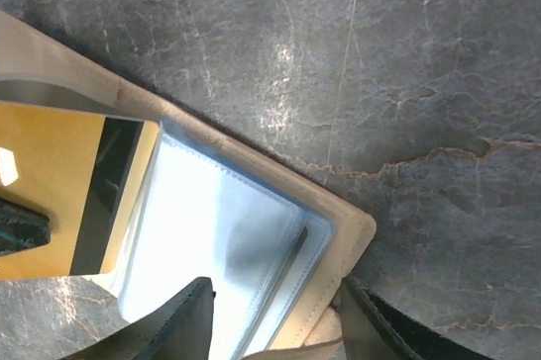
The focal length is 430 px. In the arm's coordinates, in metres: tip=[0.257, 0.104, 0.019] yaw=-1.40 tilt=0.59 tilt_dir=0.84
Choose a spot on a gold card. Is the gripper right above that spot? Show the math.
Gold card: at (58, 159)
Spot straight below the gripper: (288, 270)
Gap right in the image ≈ -0.072 m
Gap up in the image ≈ 0.042 m
Image right, in the arm's axes = (cos(yaw), sin(yaw)) = (cos(-1.40), sin(-1.40)) = (0.170, -0.985)
Image up, in the arm's axes = (-sin(yaw), cos(yaw)) = (0.985, 0.170)
Move = gap right × image right + gap up × image up = -0.072 × (0.170, -0.985) + 0.042 × (0.985, 0.170) = (0.029, 0.078) m
Goal = tip + move = (0.257, 0.104) + (0.029, 0.078) = (0.286, 0.182) m
Length of the move = √(0.029² + 0.078²) = 0.083 m
Lined up (within 0.02 m)? 0.083 ≥ 0.02, so no
